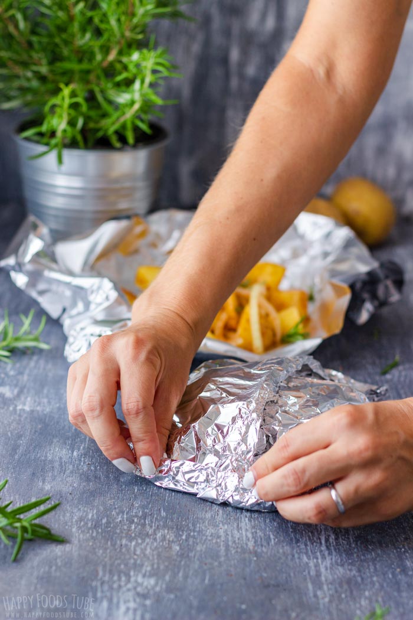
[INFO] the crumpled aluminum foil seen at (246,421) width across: 134 millimetres
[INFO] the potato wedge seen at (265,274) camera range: 787 millimetres
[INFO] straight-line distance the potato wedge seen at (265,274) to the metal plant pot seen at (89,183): 173 millimetres
